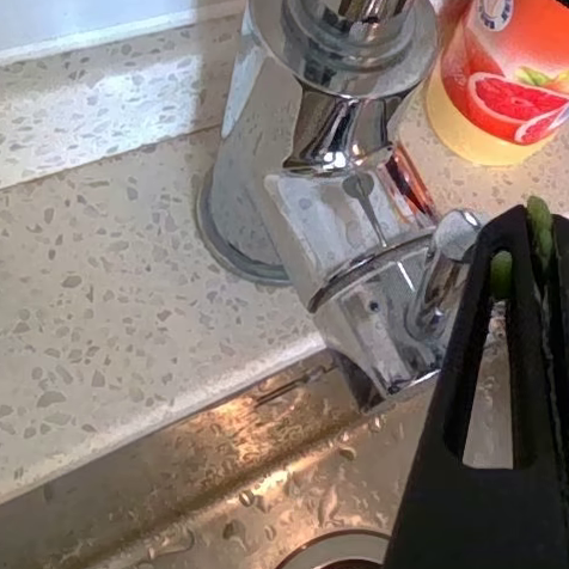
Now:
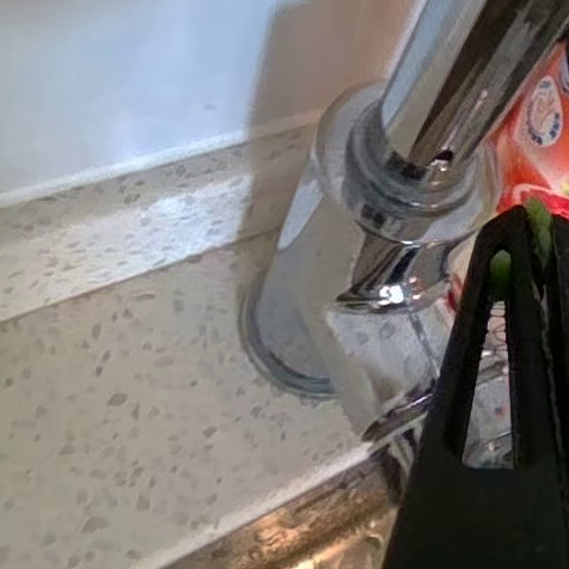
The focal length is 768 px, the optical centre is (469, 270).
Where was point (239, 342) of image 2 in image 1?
[194, 230]
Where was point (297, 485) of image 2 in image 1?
[252, 368]
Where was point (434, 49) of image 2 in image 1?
out of view
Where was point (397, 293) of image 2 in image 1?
[340, 159]
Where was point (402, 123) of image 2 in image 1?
out of view
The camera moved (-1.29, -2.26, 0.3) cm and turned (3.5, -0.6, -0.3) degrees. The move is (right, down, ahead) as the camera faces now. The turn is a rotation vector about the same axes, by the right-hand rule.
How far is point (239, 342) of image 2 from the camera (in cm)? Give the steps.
Same point in image 1: (194, 230)
Lens distortion: small
Corrected for the turn = (194, 230) rotated by (-3.5, 0.6, 0.3) degrees = (203, 276)
Parallax in y = 276 - 342 = -66 px
Pixels from centre = 276 - 270 = 6 px
Depth = (focal length * move down - pixels from centre * move ahead) / parallax = (768 * (-2.26) - 6 * 0.3) / (-66) = (-1735.68 - 1.8) / (-66) = -1737.48 / (-66) = 26.3 cm
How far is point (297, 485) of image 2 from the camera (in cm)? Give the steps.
Same point in image 1: (252, 368)
Lens distortion: small
Corrected for the turn = (252, 368) rotated by (-3.5, 0.6, 0.3) degrees = (258, 415)
Parallax in y = 415 - 485 = -70 px
Pixels from centre = 415 - 270 = 145 px
Depth = (focal length * move down - pixels from centre * move ahead) / parallax = (768 * (-2.26) - 145 * 0.3) / (-70) = (-1735.68 - 43.5) / (-70) = -1779.18 / (-70) = 25.4 cm
